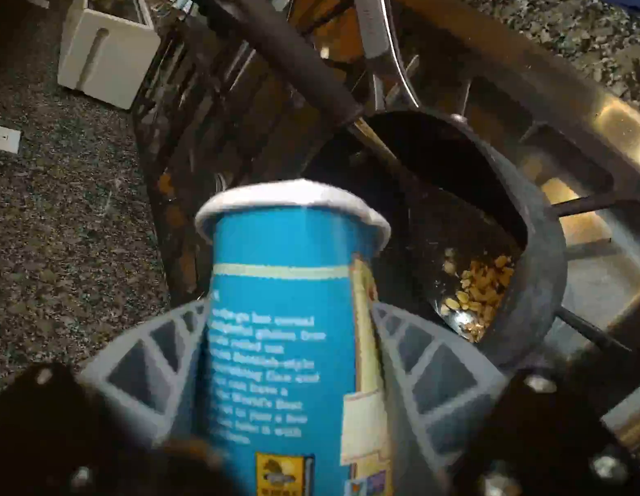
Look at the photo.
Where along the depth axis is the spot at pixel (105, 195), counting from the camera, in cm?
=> 69.8 cm
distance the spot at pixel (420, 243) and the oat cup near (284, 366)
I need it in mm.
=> 180 mm
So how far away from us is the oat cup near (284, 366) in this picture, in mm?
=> 91 mm
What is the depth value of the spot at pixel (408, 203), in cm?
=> 24.6 cm
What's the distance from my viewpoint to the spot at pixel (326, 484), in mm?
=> 95 mm
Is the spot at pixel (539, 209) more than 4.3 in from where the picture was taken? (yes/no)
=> yes
